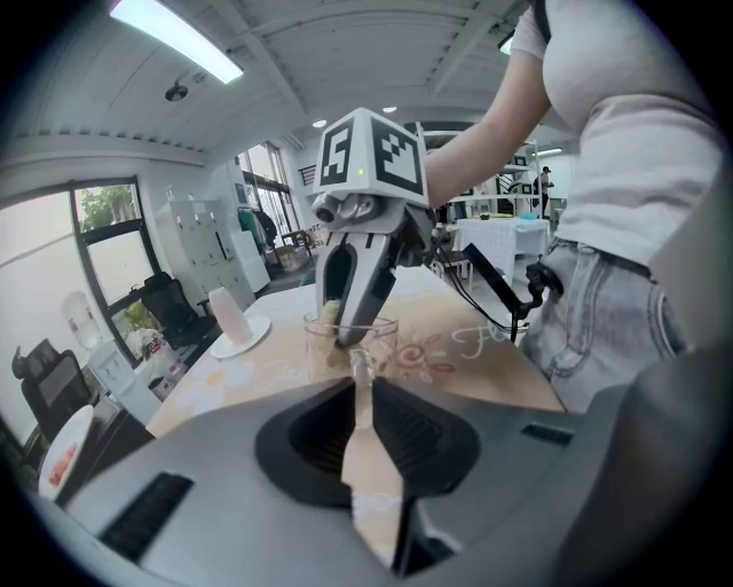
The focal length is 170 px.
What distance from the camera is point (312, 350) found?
142 mm

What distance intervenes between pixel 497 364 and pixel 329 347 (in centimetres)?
20.0

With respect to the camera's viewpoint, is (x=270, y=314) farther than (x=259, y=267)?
No

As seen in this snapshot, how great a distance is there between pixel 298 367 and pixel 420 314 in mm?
226

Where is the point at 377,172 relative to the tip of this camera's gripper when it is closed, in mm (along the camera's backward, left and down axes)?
(13, -1, -130)

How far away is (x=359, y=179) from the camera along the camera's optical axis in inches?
3.97

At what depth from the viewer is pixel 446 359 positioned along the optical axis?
202mm

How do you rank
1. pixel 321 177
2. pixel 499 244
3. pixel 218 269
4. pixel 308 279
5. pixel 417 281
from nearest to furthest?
pixel 321 177, pixel 417 281, pixel 308 279, pixel 499 244, pixel 218 269

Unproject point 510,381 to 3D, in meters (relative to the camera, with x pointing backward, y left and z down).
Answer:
(-0.146, -0.165, 0.099)

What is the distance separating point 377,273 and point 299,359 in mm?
212

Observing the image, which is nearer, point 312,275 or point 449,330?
point 449,330

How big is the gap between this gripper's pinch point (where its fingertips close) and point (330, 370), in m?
0.052

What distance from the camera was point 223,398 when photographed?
0.649 feet

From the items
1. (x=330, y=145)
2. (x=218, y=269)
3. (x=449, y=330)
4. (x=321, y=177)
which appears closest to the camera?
(x=330, y=145)

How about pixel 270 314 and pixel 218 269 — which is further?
pixel 218 269

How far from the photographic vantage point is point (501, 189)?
274.6cm

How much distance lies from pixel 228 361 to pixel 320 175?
363 millimetres

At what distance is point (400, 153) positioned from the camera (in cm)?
10.6

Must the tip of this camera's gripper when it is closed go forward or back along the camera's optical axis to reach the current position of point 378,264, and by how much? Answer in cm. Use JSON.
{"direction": "forward", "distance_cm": 2.1}

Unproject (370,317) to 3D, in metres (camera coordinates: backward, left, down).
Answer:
(-0.148, -0.006, 0.021)

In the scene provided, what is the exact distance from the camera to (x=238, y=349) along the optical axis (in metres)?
0.304

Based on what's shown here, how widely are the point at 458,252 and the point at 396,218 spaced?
213.1cm

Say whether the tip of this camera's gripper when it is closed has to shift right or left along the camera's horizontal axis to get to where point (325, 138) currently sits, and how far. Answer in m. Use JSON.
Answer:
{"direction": "left", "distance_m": 0.042}

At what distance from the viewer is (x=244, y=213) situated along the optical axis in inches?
96.54

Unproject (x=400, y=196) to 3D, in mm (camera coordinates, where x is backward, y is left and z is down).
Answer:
(-111, -26, -68)

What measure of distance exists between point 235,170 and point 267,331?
4027 millimetres

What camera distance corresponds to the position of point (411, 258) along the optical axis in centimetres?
18.1
